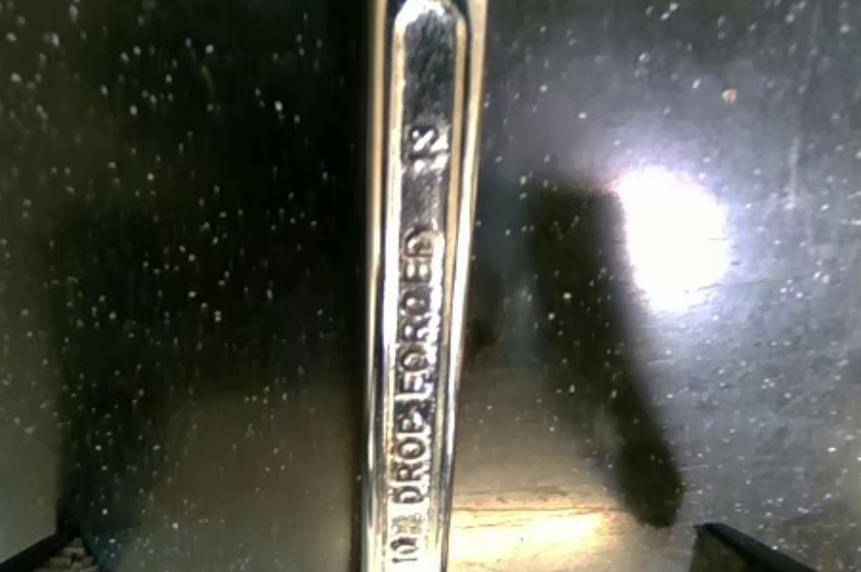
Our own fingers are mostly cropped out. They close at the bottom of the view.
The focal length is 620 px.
[request] How far away along the pointing direction is the wrench seen at [422, 283] from the gripper fingertips? Answer in a sentence.
[reply] The approach-axis offset between the TCP and the wrench seen at [422, 283] is 0.7 centimetres.
[request] Vertically, in the gripper's view, how far is the wrench seen at [422, 283] from the jaws' center line? Answer in a sentence.
[reply] The up/down move of the end effector in its own frame that lines it up with the wrench seen at [422, 283] is 4.5 centimetres up.
